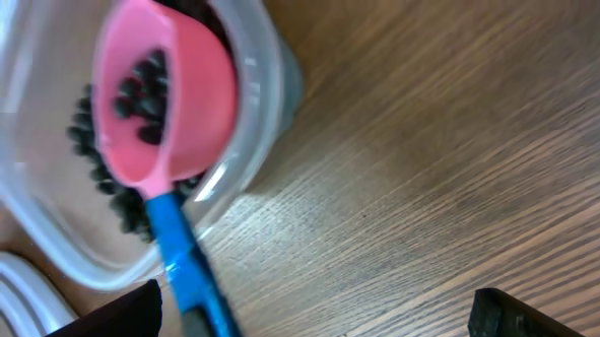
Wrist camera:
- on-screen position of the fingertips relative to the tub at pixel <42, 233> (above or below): below
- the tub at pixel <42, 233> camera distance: 163 mm
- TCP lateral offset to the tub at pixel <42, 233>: 140 mm left
